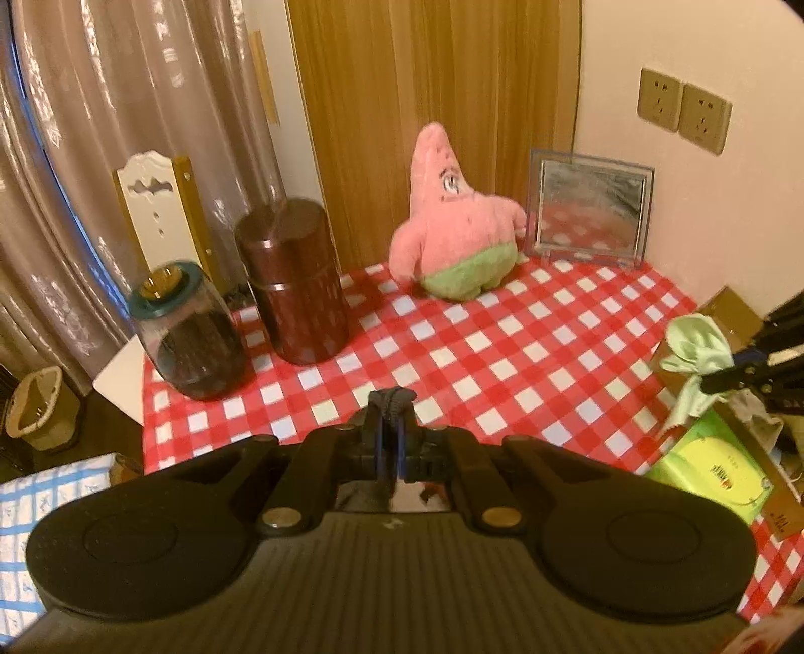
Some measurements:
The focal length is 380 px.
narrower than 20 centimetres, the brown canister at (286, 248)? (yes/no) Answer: Yes
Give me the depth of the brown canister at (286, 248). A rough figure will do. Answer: 38 centimetres
